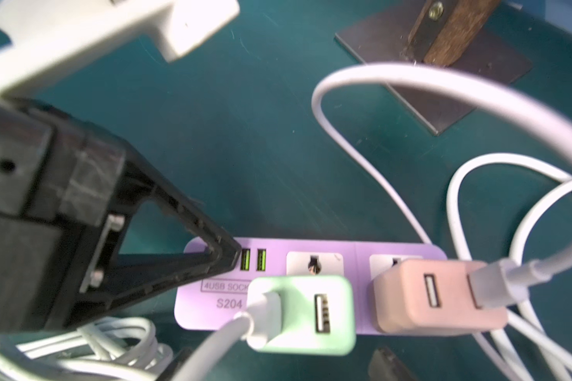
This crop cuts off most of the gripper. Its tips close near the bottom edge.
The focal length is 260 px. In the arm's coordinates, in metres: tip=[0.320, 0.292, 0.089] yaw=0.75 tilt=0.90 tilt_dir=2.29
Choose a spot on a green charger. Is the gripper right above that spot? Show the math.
Green charger: at (298, 318)
Going straight down, the gripper lands at: (282, 359)
Offset right in the picture ≈ 0.003 m
Offset up in the picture ≈ 0.016 m
Picture right, in the arm's axes = (cos(yaw), sin(yaw)) = (cos(0.75), sin(0.75)) = (0.732, 0.682)
Picture up, in the arm's axes = (-sin(yaw), cos(yaw)) = (-0.682, 0.732)
Move = offset right × picture right + offset up × picture up = 0.003 × (0.732, 0.682) + 0.016 × (-0.682, 0.732) = (-0.009, 0.014) m
New position = tip + move = (0.320, 0.292) + (-0.009, 0.014) = (0.311, 0.306) m
Distance to move = √((-0.009)² + 0.014²) = 0.017 m
Lined up (within 0.02 m)? 0.017 < 0.02, so yes
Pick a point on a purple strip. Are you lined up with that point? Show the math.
Purple strip: at (353, 262)
Going straight down, the gripper lands at: (282, 359)
Offset right in the picture ≈ 0.041 m
Offset up in the picture ≈ 0.050 m
Picture right, in the arm's axes = (cos(yaw), sin(yaw)) = (cos(0.75), sin(0.75)) = (0.732, 0.682)
Picture up, in the arm's axes = (-sin(yaw), cos(yaw)) = (-0.682, 0.732)
Move = offset right × picture right + offset up × picture up = 0.041 × (0.732, 0.682) + 0.050 × (-0.682, 0.732) = (-0.004, 0.065) m
New position = tip + move = (0.320, 0.292) + (-0.004, 0.065) = (0.316, 0.357) m
Distance to move = √((-0.004)² + 0.065²) = 0.065 m
Lined up (within 0.02 m)? 0.065 ≥ 0.02, so no
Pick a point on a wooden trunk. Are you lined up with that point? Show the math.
Wooden trunk: at (446, 28)
Going straight down, the gripper lands at: (282, 359)
Offset right in the picture ≈ 0.137 m
Offset up in the picture ≈ 0.235 m
Picture right, in the arm's axes = (cos(yaw), sin(yaw)) = (cos(0.75), sin(0.75)) = (0.732, 0.682)
Picture up, in the arm's axes = (-sin(yaw), cos(yaw)) = (-0.682, 0.732)
Move = offset right × picture right + offset up × picture up = 0.137 × (0.732, 0.682) + 0.235 × (-0.682, 0.732) = (-0.060, 0.265) m
New position = tip + move = (0.320, 0.292) + (-0.060, 0.265) = (0.260, 0.557) m
Distance to move = √((-0.060)² + 0.265²) = 0.272 m
Lined up (within 0.02 m)? 0.272 ≥ 0.02, so no
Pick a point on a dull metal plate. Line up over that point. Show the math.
Dull metal plate: at (497, 64)
Going straight down, the gripper lands at: (282, 359)
Offset right in the picture ≈ 0.221 m
Offset up in the picture ≈ 0.253 m
Picture right, in the arm's axes = (cos(yaw), sin(yaw)) = (cos(0.75), sin(0.75)) = (0.732, 0.682)
Picture up, in the arm's axes = (-sin(yaw), cos(yaw)) = (-0.682, 0.732)
Move = offset right × picture right + offset up × picture up = 0.221 × (0.732, 0.682) + 0.253 × (-0.682, 0.732) = (-0.011, 0.336) m
New position = tip + move = (0.320, 0.292) + (-0.011, 0.336) = (0.309, 0.628) m
Distance to move = √((-0.011)² + 0.336²) = 0.336 m
Lined up to begin with (within 0.02 m)? 0.336 ≥ 0.02, so no
